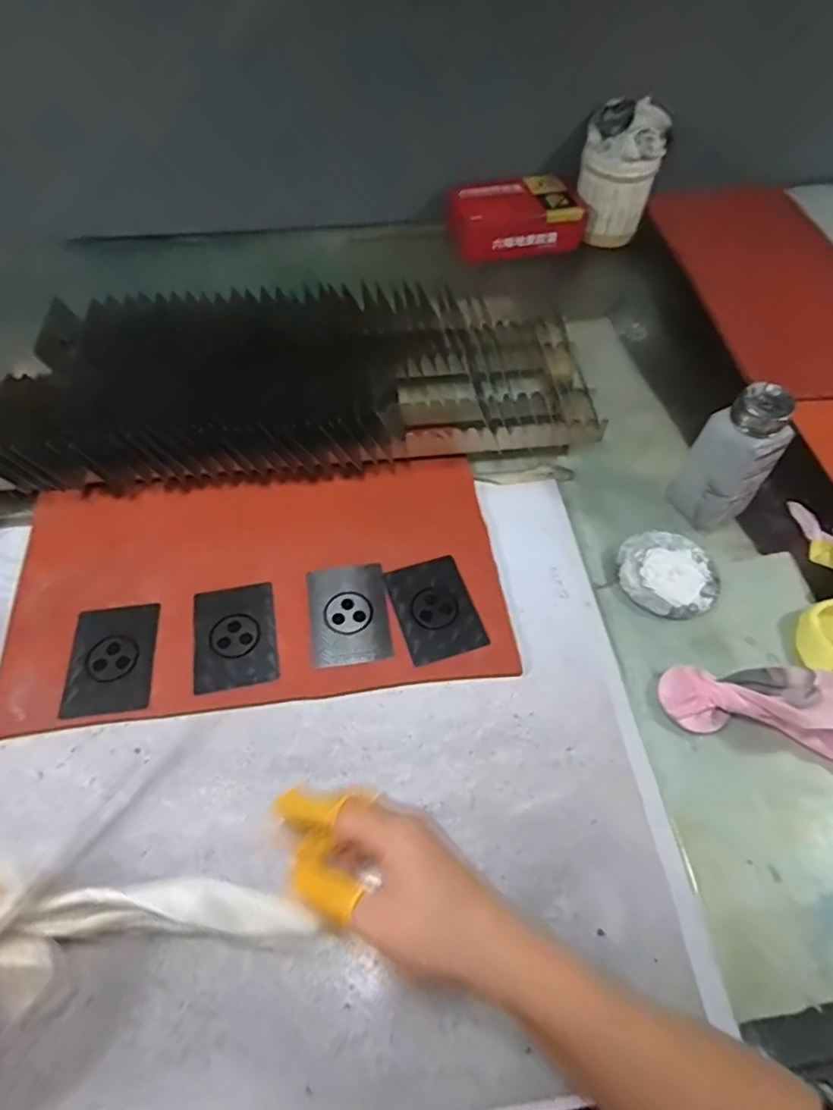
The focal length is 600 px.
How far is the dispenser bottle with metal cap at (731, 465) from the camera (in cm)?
49.2
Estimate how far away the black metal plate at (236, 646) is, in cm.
46.0
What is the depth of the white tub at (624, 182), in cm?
76.6
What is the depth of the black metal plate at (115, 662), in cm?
44.9
